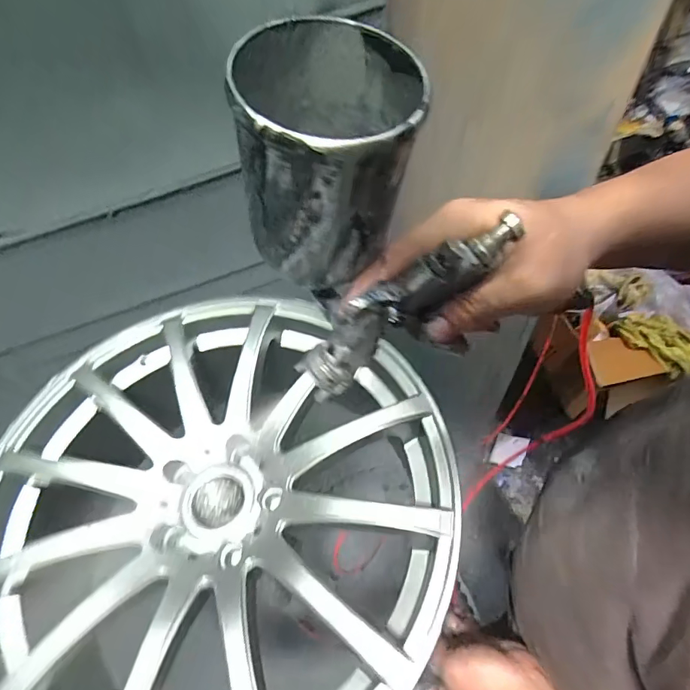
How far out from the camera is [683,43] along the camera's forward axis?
182.4 cm

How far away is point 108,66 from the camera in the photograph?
2.507ft

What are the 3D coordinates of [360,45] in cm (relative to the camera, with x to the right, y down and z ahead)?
(0.7, -12.9, 20.2)

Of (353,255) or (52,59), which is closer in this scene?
(353,255)

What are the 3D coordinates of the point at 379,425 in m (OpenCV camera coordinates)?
(0.035, 0.082, 0.471)

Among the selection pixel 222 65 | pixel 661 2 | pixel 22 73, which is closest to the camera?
pixel 661 2

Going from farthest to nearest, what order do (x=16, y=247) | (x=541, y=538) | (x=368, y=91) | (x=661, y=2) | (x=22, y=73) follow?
(x=16, y=247) > (x=22, y=73) > (x=661, y=2) > (x=541, y=538) > (x=368, y=91)

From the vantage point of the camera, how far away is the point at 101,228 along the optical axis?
3.758 ft

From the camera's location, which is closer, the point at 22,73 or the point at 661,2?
the point at 661,2

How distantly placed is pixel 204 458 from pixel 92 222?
0.866 m

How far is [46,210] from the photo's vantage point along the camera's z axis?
1.062 meters

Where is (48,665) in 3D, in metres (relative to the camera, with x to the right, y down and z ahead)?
(-0.252, 0.273, 0.389)

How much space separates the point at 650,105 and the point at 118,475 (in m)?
1.541

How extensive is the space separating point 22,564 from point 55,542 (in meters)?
0.031

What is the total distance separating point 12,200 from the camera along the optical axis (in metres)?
1.019

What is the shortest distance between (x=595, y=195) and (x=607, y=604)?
263 mm

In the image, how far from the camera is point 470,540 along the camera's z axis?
1.347 m

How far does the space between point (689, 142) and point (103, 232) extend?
1.529 metres

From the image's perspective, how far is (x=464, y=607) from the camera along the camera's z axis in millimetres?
1249

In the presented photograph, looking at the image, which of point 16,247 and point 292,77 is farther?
point 16,247

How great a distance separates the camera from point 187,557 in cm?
45.2

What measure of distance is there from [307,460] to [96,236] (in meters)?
0.984

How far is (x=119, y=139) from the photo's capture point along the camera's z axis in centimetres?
92.4
